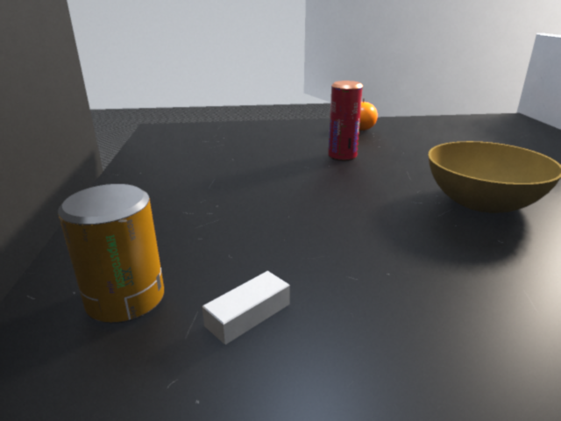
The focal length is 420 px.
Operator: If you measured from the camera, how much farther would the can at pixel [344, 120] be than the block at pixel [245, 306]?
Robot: 35.6 cm.
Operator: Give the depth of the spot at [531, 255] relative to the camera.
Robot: 47.7 cm.
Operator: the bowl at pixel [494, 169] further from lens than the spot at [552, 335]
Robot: Yes.
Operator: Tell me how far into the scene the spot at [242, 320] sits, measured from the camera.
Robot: 36.0 cm.
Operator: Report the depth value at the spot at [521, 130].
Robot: 92.8 cm.
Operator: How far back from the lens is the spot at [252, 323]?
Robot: 37.1 cm.
